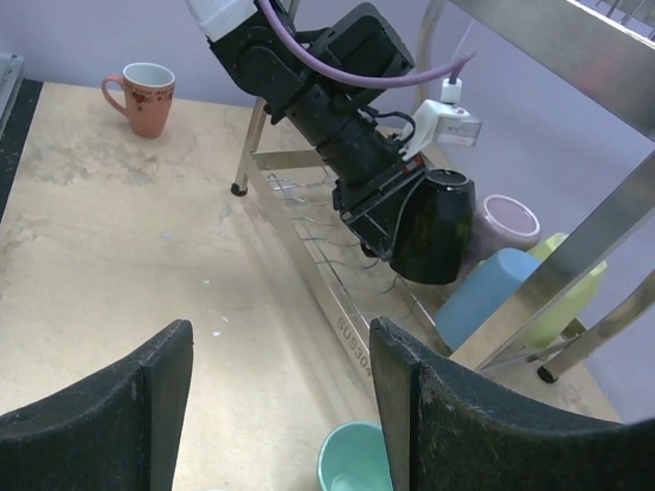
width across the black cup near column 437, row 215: 7.4 cm
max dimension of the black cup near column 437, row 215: 12.3 cm
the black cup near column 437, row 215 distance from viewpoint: 46.4 cm
